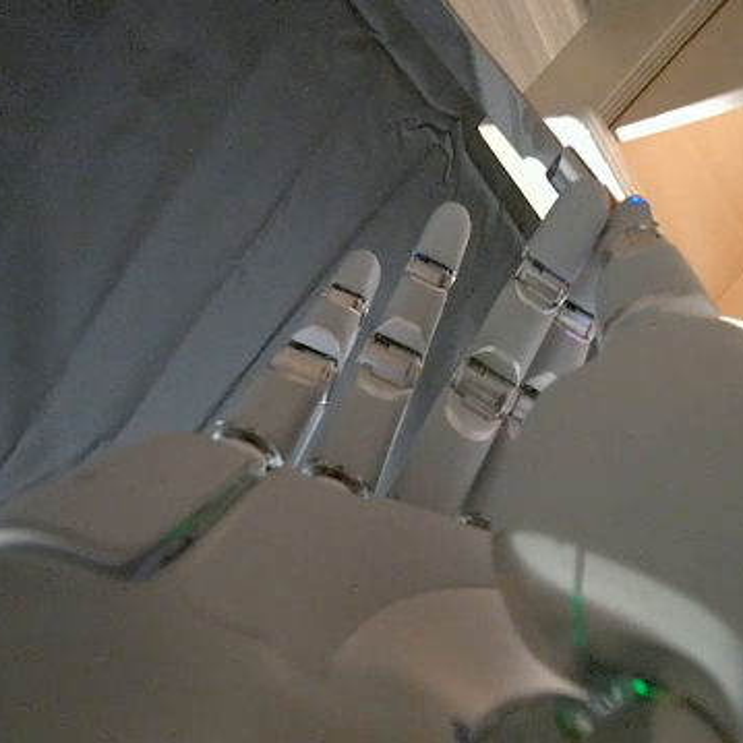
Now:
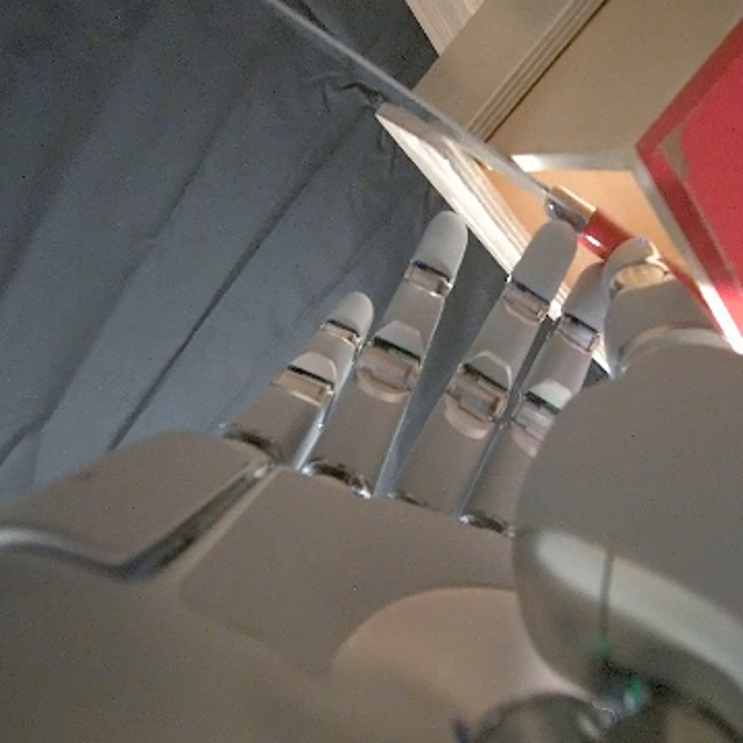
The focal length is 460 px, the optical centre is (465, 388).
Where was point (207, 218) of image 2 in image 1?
[286, 242]
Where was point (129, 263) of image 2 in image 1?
[213, 283]
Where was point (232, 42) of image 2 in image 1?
[324, 86]
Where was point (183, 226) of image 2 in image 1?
[264, 249]
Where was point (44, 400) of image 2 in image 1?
[121, 411]
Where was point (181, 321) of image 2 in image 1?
[252, 340]
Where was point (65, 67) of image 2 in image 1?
[183, 105]
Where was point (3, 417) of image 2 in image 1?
[83, 425]
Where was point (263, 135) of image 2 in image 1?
[343, 168]
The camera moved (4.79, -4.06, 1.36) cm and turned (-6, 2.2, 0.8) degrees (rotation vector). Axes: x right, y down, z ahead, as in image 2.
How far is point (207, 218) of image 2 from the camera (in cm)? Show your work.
Match in image 1: (286, 242)
Lens distortion: small, but non-square pixels can throw off triangulation
Depth by eye ~ 51.3 cm
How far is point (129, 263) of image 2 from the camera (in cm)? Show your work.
Match in image 1: (213, 283)
Lens distortion: small, but non-square pixels can throw off triangulation
Depth by eye ~ 50.5 cm
